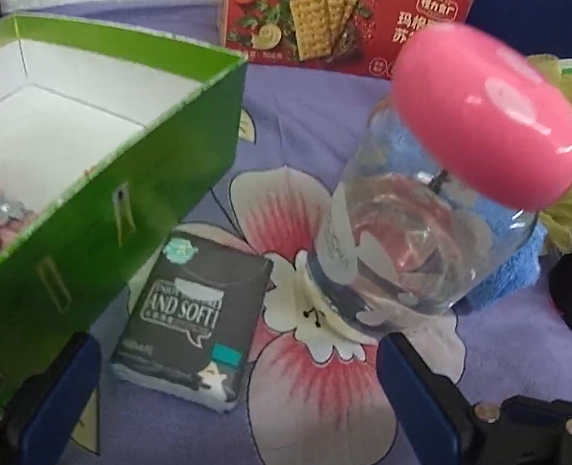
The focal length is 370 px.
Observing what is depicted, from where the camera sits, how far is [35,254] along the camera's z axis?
0.284ft

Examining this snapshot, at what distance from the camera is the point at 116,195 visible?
0.115 meters

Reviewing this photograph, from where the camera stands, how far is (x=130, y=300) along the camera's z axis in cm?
14.9

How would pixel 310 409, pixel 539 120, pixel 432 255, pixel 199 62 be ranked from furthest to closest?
pixel 199 62 > pixel 310 409 > pixel 432 255 > pixel 539 120

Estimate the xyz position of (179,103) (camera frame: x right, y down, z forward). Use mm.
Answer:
(-40, -50, 130)

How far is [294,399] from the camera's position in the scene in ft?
0.456

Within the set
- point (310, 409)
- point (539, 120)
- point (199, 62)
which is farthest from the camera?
point (199, 62)

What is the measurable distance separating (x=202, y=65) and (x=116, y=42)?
0.065 metres

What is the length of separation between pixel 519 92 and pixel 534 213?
3.5 centimetres

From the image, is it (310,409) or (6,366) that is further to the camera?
(310,409)

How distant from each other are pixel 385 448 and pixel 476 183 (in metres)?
0.114

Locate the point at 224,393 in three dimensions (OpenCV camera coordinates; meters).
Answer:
(-0.020, 0.056, 0.118)

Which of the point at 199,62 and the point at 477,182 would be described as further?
the point at 199,62

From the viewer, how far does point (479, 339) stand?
17.9 cm

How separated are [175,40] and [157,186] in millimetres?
91

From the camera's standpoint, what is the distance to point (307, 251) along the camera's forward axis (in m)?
0.190

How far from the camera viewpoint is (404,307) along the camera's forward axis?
0.133m

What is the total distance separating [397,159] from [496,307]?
149 mm

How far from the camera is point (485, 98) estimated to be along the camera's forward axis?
74 millimetres

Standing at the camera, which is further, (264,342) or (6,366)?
(264,342)

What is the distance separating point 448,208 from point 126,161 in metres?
0.102

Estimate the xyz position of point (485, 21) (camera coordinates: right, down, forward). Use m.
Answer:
(0.263, -0.265, 0.359)

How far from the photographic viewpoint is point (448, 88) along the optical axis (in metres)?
0.078
